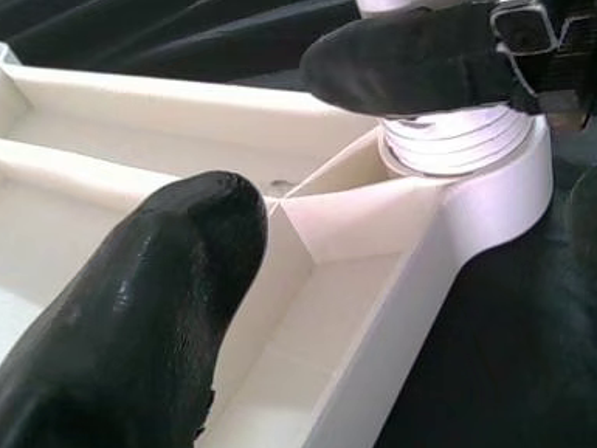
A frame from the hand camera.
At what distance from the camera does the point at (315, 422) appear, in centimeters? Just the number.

15.4

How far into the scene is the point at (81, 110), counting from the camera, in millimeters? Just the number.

343

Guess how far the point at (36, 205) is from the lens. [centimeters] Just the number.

30.6

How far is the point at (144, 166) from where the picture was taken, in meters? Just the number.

0.292

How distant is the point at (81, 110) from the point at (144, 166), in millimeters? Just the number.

76

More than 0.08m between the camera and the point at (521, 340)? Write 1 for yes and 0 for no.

1

